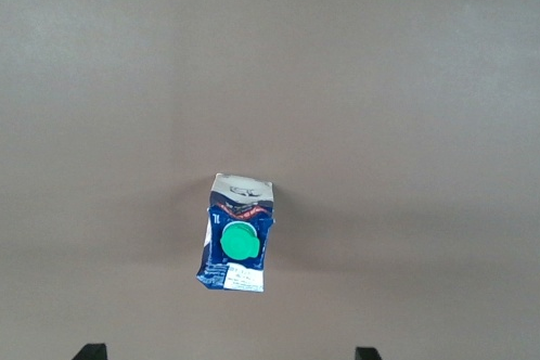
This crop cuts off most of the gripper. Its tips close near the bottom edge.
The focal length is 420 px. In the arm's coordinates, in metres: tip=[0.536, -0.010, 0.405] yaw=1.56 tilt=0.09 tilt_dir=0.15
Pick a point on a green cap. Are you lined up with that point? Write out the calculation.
Green cap: pixel (240, 235)
Spot straight below the gripper: (245, 217)
Offset right in the image ≈ -0.005 m
Offset up in the image ≈ -0.012 m
Image right, in the arm's axes = (cos(yaw), sin(yaw)) = (cos(1.56), sin(1.56)) = (0.011, 1.000)
Image up, in the arm's axes = (-sin(yaw), cos(yaw)) = (-1.000, 0.011)
Move = offset right × image right + offset up × image up = -0.005 × (0.011, 1.000) + (-0.012) × (-1.000, 0.011) = (0.012, -0.005) m
New position = tip + move = (0.536, -0.010) + (0.012, -0.005) = (0.548, -0.015) m
Distance to move = √(0.012² + (-0.005)²) = 0.013 m
Lined up (within 0.02 m)? 0.013 < 0.02, so yes
